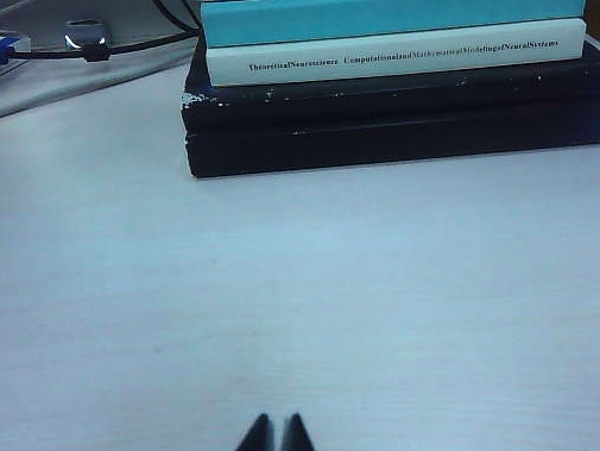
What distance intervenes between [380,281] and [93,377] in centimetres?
14.2

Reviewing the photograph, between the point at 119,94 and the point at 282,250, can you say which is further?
the point at 119,94

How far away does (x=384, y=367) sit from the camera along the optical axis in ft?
0.783

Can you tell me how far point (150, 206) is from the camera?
348 mm

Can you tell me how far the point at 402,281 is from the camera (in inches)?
10.94

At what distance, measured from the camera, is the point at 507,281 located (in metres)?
0.271

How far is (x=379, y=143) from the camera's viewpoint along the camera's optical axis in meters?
0.357

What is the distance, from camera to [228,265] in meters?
0.299

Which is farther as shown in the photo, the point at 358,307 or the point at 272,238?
the point at 272,238

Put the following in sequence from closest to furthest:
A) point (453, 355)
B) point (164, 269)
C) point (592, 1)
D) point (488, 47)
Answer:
point (453, 355)
point (164, 269)
point (488, 47)
point (592, 1)

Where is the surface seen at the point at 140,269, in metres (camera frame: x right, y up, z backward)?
(-0.087, -0.024, -0.302)

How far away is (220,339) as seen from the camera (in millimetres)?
260

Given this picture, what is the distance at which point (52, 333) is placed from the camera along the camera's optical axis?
0.893ft

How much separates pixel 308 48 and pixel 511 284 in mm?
195

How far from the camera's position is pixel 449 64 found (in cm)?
35.4

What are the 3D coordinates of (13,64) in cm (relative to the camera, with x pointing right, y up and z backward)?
(-28.0, 15.8, -54.4)

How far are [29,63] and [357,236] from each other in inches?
16.68

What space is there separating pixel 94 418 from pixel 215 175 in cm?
17.7

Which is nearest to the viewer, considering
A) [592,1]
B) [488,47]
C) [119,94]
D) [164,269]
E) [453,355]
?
[453,355]

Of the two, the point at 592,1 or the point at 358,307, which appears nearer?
the point at 358,307

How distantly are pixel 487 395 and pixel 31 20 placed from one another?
569mm

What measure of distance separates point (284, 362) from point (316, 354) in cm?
1.5

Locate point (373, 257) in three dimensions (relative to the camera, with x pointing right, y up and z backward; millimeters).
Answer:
(40, -18, -293)
